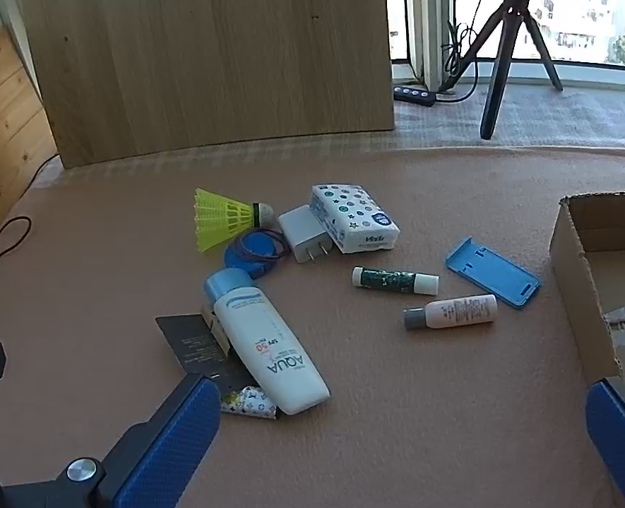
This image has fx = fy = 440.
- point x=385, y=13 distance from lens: 44cm.
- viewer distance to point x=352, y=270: 38cm.
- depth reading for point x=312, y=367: 31cm.
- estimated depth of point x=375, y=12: 44cm.
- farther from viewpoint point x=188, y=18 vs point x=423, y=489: Point x=188, y=18.
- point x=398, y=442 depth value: 27cm.
